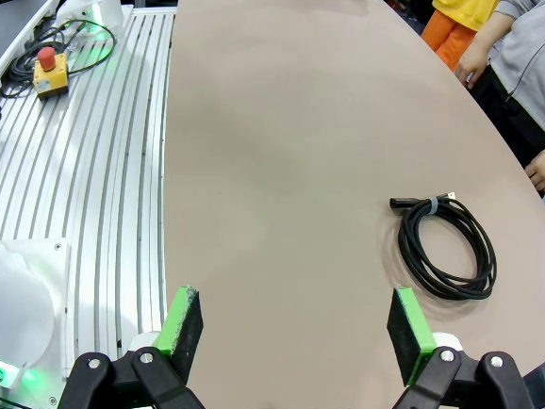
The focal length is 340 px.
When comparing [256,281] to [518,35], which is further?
[518,35]

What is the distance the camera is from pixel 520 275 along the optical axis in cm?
36.2

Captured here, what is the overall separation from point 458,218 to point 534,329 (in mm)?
181

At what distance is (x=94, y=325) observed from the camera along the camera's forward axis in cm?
37.9

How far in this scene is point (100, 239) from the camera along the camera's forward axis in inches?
17.72

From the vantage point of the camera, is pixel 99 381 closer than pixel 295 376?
Yes

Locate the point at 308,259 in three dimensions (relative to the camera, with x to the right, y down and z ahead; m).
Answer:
(0.035, 0.053, 0.327)

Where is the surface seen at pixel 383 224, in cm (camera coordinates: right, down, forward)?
(12.3, 2.2, 36.7)

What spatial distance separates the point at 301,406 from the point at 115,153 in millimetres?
493

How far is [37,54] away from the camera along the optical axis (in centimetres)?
67.0

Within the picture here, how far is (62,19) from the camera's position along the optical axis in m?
0.694

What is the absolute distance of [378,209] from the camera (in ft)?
1.245

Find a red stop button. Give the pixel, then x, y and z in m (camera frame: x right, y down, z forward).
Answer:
(46, 55), at (-0.453, -0.300, 0.531)

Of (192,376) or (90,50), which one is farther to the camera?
(90,50)

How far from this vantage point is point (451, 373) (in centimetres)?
8.2

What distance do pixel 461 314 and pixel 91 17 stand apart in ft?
3.263

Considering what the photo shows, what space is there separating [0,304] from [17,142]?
0.402 metres

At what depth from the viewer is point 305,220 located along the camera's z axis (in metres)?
0.353
